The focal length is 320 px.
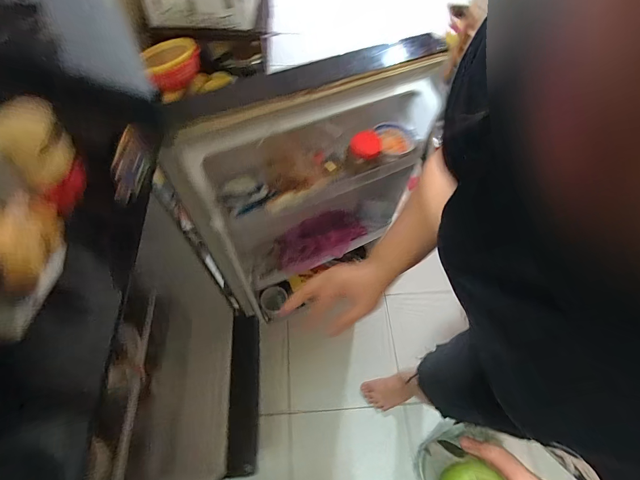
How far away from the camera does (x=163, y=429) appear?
100.1 cm

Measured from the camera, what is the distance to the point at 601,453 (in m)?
0.217

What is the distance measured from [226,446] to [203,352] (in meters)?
0.323

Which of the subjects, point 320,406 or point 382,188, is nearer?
point 382,188

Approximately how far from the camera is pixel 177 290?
3.763ft

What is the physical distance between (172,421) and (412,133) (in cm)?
111.1

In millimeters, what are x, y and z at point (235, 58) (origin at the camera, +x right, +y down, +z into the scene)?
(-503, -1079, 1891)

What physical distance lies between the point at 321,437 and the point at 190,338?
1.924 feet

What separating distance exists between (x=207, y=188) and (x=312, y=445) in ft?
3.315

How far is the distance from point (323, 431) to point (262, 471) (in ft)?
0.757

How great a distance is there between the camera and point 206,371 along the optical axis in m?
1.167

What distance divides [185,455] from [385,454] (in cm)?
66.2

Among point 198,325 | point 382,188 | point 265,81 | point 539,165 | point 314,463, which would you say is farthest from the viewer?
point 198,325

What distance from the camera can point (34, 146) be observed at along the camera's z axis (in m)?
0.183

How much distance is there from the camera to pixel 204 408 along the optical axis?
1.099m

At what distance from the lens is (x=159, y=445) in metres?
0.969

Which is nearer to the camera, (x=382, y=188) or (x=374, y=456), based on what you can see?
(x=382, y=188)

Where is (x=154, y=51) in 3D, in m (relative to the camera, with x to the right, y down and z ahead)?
(-0.839, -0.957, 1.617)

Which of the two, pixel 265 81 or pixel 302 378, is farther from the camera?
pixel 302 378

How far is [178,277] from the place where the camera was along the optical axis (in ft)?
3.684

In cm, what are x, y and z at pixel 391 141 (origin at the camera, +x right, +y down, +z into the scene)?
(14.0, -19.4, 62.8)

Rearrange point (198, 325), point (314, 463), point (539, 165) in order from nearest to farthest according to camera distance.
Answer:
1. point (539, 165)
2. point (314, 463)
3. point (198, 325)

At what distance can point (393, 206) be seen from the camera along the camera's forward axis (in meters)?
0.812
